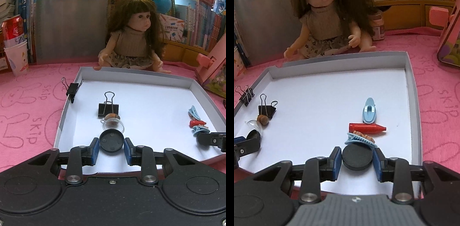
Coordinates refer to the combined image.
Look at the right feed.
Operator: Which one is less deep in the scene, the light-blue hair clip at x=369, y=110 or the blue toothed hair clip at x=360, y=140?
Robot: The blue toothed hair clip
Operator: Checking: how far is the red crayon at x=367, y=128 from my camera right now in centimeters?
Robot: Approximately 19.0 cm
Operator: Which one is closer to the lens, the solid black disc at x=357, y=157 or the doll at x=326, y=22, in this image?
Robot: The solid black disc
